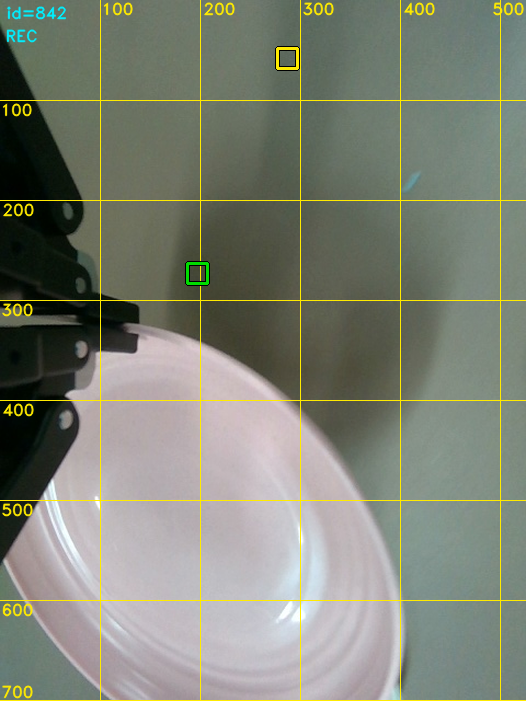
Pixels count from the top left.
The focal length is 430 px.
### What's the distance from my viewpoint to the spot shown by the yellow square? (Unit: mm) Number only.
287

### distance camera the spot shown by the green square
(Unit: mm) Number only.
341

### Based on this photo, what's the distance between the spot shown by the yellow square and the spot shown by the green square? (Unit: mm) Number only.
162

